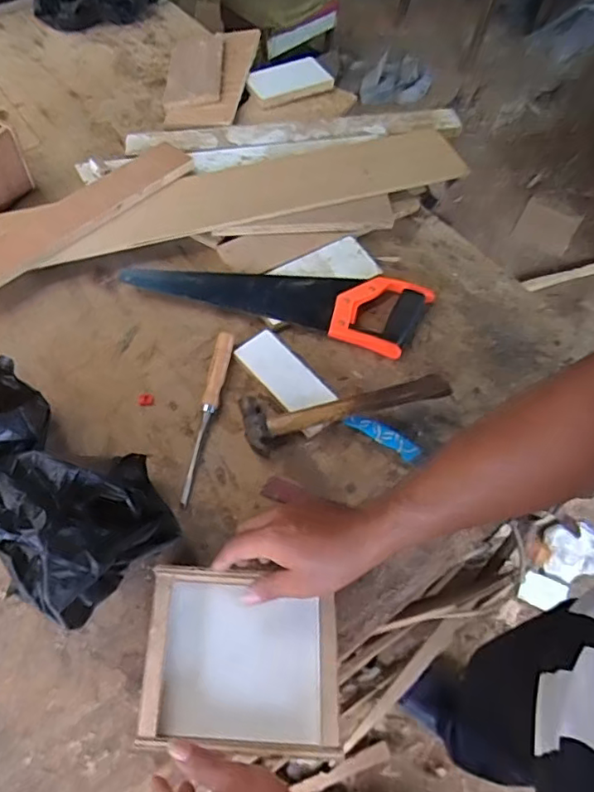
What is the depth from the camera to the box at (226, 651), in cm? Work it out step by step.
Edge pixels: (144, 662), (337, 661)
Real span parallel to the image plane ≈ 18.8 cm
Apparent span = sqrt((337 - 144)^2 + (662 - 661)^2) = 193 px
Focal length ≈ 560 px
Depth = focal length * real span / apparent span = 560 * 18.8 / 193 = 54.5 cm
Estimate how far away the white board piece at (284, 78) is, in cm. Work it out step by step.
Edge pixels: (248, 93), (329, 71)
Real span parallel to the image plane ≈ 16.3 cm
Apparent span = sqrt((329 - 248)^2 + (93 - 71)^2) = 84 px
Depth = focal length * real span / apparent span = 560 * 16.3 / 84 = 108.7 cm
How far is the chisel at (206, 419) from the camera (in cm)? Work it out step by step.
Edge pixels: (226, 332), (185, 509)
Real span parallel to the image plane ≈ 23.1 cm
Apparent span = sqrt((226 - 185)^2 + (509 - 332)^2) = 182 px
Depth = focal length * real span / apparent span = 560 * 23.1 / 182 = 71.1 cm
